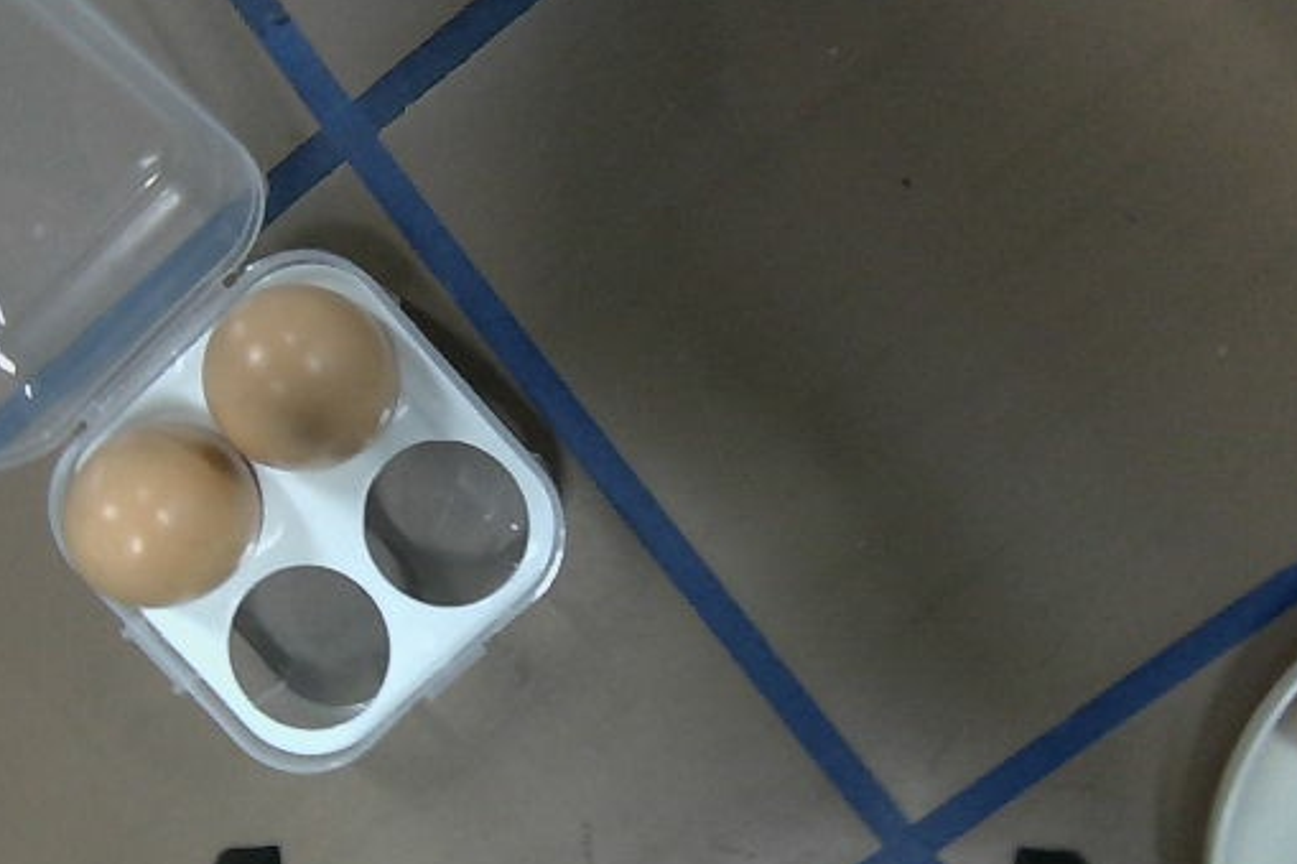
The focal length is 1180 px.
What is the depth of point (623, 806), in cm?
32.0
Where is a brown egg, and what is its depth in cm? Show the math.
Position in the image: (301, 381)
Edge pixels: (205, 377), (398, 377)
Apparent size = 398 - 205 = 193 px
Physical size ≈ 4.2 cm
Depth = focal length × physical size / apparent size = 1180 × 4.2 / 193 = 25.7 cm
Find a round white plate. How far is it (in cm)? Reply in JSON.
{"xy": [1270, 827], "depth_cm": 29.8}
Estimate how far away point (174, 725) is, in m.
0.326
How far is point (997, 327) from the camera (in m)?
0.295
